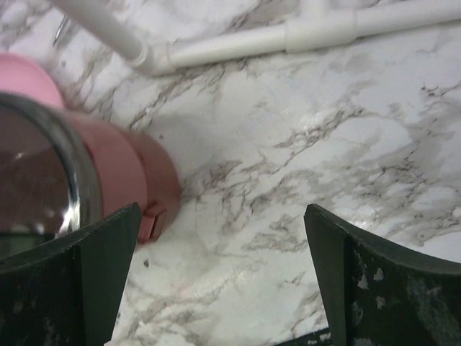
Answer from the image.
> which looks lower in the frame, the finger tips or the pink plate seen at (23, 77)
The finger tips.
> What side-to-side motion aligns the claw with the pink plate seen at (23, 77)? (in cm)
Left by 26.6 cm.
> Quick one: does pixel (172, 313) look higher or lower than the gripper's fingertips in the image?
Lower.
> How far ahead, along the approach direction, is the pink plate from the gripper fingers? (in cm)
25.2 cm.
